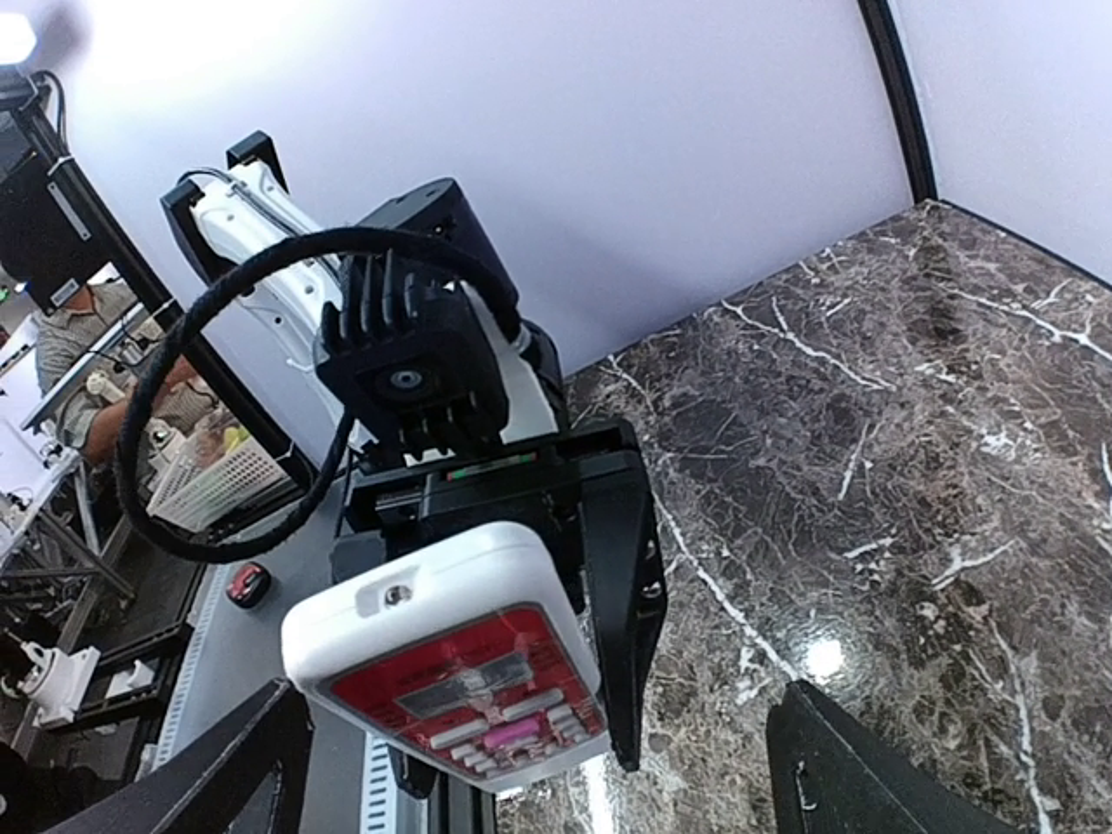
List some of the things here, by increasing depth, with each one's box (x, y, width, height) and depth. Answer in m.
red and black object: [226, 561, 47, 49]; 0.716 m
white plastic basket: [148, 438, 137, 95]; 0.922 m

